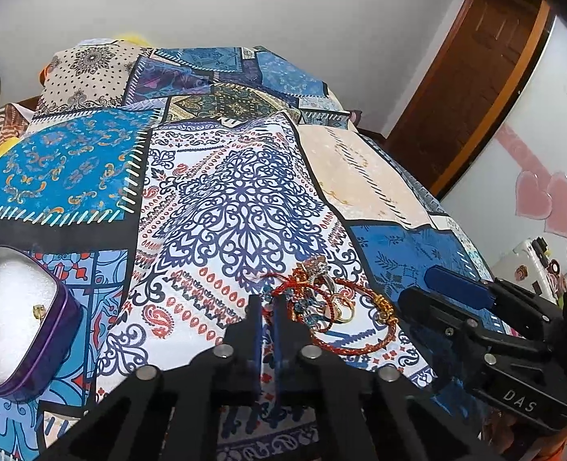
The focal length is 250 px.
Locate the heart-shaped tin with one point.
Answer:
[16, 323]

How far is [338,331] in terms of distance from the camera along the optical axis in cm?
12.4

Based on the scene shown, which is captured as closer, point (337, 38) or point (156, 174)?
point (156, 174)

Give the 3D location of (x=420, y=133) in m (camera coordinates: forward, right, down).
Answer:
(1.701, 1.123, -0.798)

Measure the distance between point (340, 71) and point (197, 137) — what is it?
1.665m

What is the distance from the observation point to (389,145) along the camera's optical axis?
6.763 feet

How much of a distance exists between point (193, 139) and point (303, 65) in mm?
1491

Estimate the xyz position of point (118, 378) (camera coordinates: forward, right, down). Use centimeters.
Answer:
(7.6, -7.1, 6.5)

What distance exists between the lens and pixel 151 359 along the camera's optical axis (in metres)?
0.089

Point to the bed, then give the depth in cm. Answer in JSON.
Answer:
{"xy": [228, 189], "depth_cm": 16.5}

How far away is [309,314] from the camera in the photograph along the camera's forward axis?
0.423 ft

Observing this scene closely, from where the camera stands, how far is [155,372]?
6.0cm

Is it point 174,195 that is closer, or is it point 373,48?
point 174,195

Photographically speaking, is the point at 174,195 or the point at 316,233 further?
the point at 174,195

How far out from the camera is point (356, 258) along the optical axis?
16.7cm

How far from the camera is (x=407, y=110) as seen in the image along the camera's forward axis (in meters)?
1.799

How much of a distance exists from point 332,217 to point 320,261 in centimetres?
4.7

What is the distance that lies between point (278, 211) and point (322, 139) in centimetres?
20.3

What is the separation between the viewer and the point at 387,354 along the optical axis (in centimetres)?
11.3
